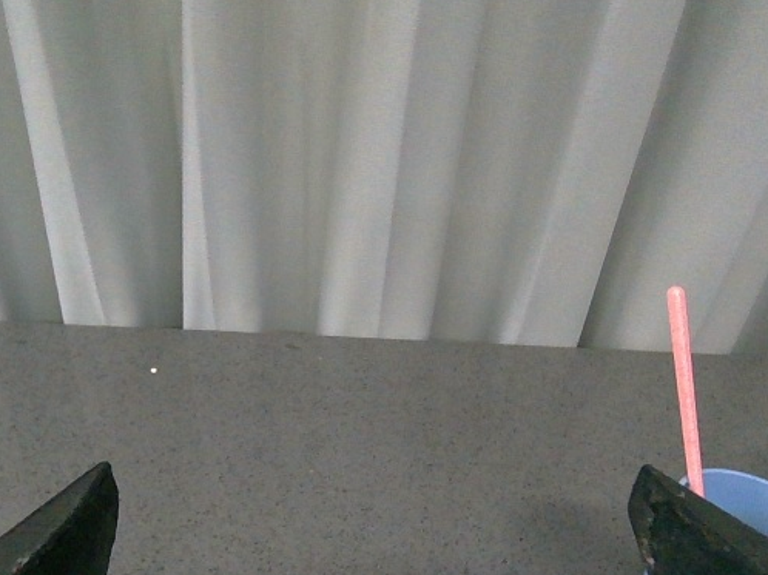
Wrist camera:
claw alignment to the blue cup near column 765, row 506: 24.6 centimetres to the right, 17.4 centimetres down
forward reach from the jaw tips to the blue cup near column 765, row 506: 17.6 centimetres
